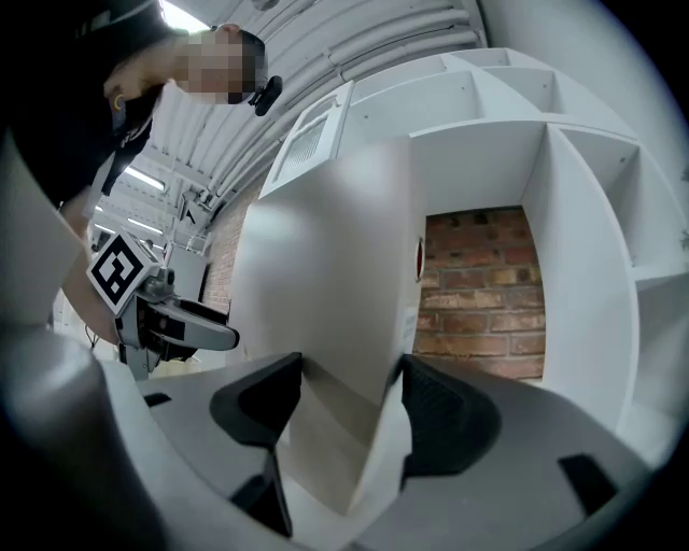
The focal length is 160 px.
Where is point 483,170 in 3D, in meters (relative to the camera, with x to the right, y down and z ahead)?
(0.271, -0.214, 0.234)

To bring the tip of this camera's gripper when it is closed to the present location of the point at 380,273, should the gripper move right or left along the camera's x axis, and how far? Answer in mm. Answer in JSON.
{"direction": "right", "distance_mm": 23}

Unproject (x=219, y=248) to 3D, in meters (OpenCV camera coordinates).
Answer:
(-1.693, -0.378, 1.769)

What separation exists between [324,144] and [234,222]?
1.918m

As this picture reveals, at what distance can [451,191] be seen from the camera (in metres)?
0.311

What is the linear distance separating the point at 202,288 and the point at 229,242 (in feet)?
3.161

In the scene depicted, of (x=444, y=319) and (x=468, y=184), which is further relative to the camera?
(x=444, y=319)

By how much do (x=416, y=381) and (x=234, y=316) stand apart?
0.562ft

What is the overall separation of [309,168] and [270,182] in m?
0.201

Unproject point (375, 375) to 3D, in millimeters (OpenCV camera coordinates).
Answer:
(13, 48, 72)

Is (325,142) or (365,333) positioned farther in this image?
(325,142)

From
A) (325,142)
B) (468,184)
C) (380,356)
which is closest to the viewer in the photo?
(380,356)

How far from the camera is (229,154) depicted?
1.425 m

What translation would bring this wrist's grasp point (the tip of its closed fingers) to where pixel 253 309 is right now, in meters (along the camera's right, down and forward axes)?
(-0.077, -0.025, 0.022)

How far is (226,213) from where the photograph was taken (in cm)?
208.7

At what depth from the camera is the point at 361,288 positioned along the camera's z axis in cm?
8.2

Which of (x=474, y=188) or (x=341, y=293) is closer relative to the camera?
(x=341, y=293)

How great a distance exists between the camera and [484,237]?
0.371 metres

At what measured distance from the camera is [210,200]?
78.49 inches

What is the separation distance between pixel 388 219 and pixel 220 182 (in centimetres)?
283.4

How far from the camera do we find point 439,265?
1.400ft

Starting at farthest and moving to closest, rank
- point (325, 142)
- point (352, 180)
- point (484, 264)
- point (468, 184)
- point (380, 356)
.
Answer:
point (484, 264), point (325, 142), point (468, 184), point (352, 180), point (380, 356)

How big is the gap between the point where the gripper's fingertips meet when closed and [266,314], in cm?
6.4

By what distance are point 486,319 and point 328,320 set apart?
0.437 meters

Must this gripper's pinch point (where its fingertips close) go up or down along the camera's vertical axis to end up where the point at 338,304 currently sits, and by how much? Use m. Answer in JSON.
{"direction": "up", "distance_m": 0.038}

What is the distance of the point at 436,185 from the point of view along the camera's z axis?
0.306 meters

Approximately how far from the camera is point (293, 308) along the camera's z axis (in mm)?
104
